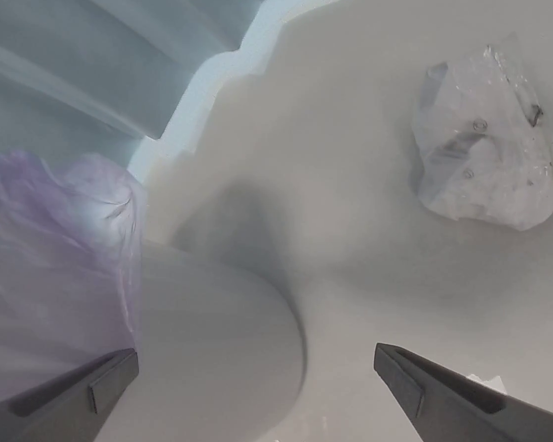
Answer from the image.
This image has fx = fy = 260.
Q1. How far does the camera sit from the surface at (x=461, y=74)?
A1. 4.4 inches

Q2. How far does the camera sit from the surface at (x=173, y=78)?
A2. 16.1 inches

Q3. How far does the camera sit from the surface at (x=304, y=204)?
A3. 10.4 inches

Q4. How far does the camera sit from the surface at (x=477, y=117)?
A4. 4.8 inches

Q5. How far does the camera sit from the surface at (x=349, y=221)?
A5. 9.1 inches

